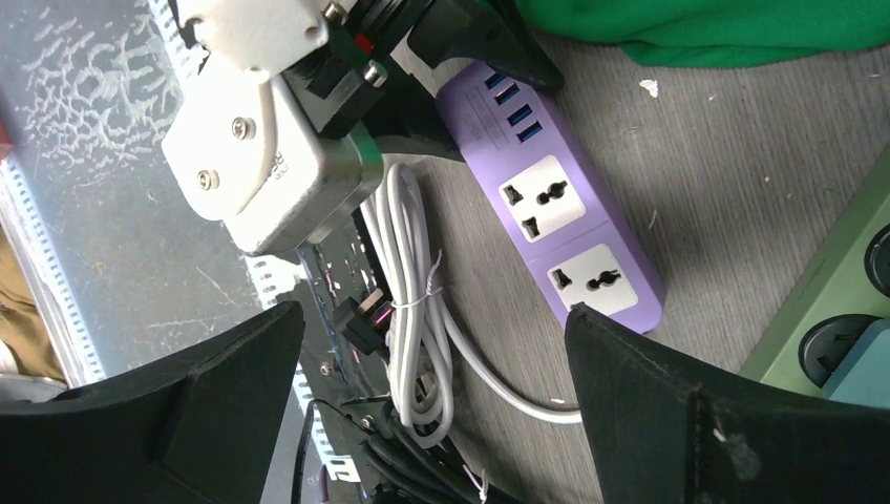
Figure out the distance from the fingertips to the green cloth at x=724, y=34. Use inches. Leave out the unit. 6.4
